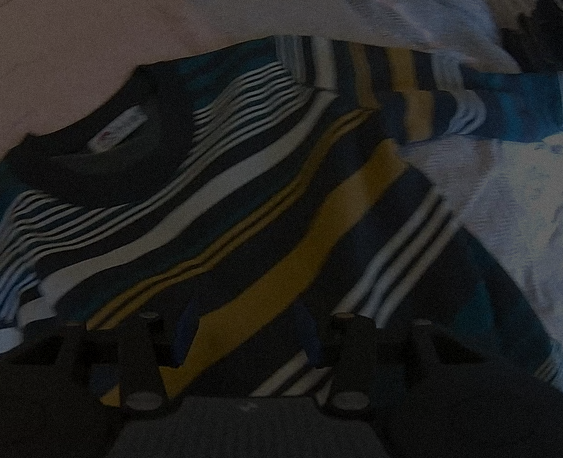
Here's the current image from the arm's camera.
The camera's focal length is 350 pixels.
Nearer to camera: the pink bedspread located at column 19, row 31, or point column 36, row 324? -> point column 36, row 324
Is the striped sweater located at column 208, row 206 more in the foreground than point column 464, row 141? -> yes
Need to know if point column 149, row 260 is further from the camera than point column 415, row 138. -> no
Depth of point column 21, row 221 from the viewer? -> approx. 8.3 inches
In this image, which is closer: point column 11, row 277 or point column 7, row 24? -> point column 11, row 277
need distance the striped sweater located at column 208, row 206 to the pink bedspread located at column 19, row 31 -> approx. 14.2 inches
